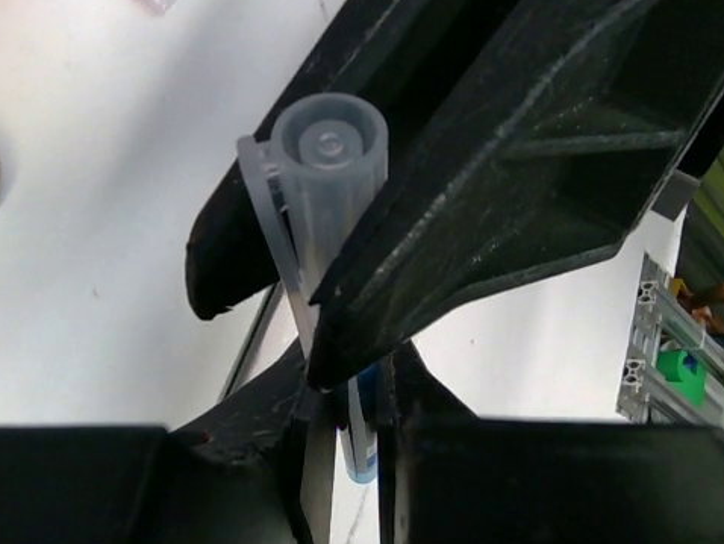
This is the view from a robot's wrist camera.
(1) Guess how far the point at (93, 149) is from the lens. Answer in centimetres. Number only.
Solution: 39.6
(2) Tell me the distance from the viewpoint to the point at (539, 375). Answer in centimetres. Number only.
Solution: 67.3
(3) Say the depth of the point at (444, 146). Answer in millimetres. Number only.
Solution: 81
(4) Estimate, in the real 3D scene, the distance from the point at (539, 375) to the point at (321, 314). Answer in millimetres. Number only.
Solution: 639
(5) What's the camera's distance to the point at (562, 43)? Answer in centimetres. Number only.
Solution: 7.9
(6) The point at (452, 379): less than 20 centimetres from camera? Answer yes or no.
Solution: No.
